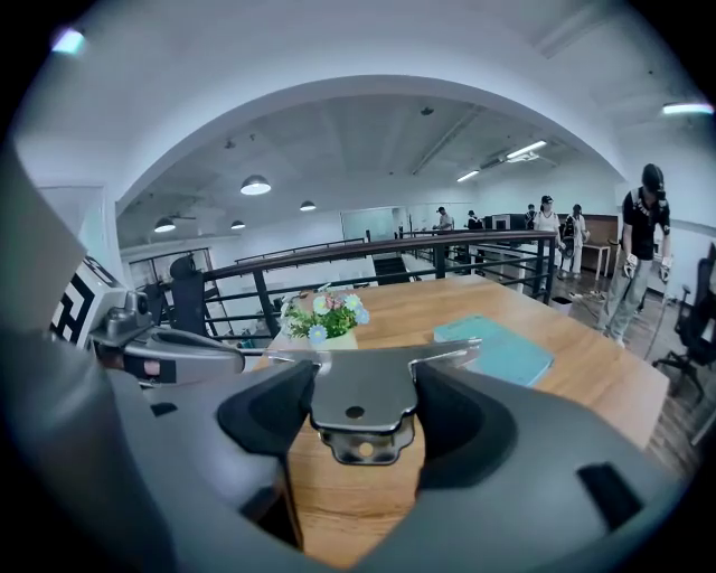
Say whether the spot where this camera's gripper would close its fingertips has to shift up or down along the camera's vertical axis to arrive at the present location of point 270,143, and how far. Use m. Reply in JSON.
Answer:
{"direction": "up", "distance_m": 2.848}

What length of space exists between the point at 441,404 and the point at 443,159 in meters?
5.906

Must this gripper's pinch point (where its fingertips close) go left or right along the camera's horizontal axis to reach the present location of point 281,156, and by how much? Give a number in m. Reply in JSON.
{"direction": "left", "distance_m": 1.867}

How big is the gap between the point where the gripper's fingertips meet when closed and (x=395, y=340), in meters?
0.364

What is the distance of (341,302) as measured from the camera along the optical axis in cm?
34.6

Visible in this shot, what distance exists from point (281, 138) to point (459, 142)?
406.7cm

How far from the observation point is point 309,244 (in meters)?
5.423

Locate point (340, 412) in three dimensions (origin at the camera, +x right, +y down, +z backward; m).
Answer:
(-0.011, 0.067, -0.073)

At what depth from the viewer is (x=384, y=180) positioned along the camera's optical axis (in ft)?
16.101

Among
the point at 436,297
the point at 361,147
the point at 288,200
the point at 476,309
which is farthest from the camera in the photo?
the point at 288,200

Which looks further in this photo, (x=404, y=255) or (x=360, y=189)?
(x=404, y=255)

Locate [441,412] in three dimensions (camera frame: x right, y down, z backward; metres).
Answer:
(0.038, 0.063, -0.064)

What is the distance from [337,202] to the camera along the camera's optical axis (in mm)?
5042

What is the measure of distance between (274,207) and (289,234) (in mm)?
1000

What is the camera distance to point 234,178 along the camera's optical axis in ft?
10.818

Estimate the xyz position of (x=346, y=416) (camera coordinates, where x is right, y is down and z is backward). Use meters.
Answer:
(-0.008, 0.068, -0.071)

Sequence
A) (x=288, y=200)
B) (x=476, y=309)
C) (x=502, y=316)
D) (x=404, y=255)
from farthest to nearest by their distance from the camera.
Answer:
(x=404, y=255) > (x=288, y=200) > (x=476, y=309) > (x=502, y=316)

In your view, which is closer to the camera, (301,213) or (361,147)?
(361,147)

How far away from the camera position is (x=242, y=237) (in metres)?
4.988

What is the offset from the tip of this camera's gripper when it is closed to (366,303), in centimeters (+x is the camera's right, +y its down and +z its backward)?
(2.2, 4.1, -59.7)

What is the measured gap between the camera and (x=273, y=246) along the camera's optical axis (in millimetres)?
5336

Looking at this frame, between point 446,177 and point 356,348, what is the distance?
6.626 m

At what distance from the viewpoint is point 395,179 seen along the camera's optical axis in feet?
16.154

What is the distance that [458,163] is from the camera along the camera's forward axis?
417.1cm

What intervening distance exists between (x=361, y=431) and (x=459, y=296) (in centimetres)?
71.8

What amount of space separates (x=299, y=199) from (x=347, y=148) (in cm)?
223.3

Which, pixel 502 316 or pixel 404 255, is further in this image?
pixel 404 255
